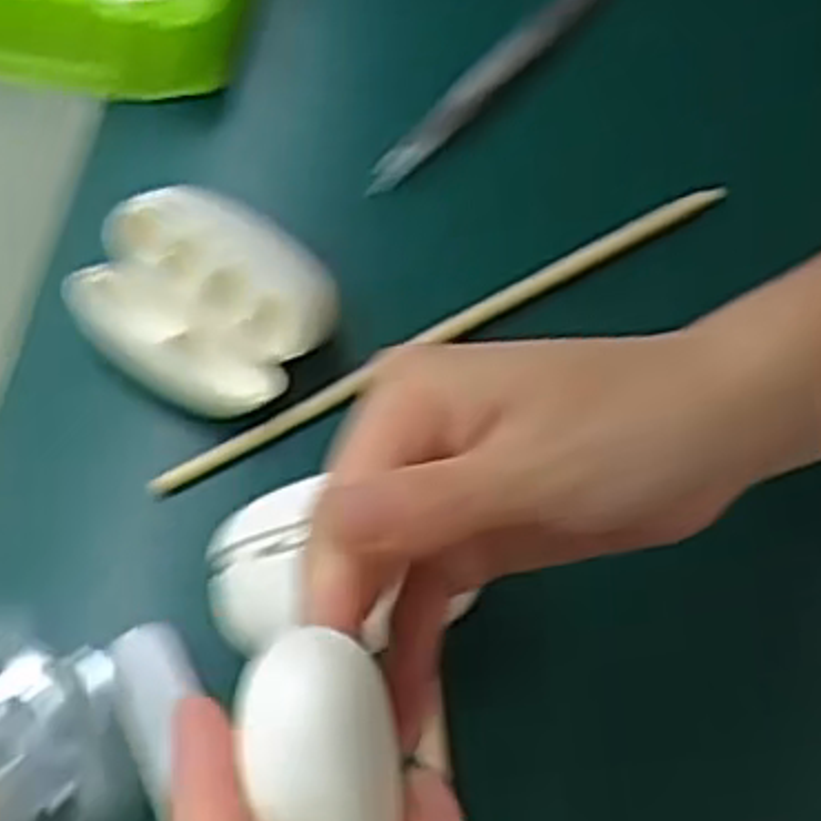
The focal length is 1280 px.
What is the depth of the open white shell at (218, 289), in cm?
37.3
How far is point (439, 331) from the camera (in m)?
0.376
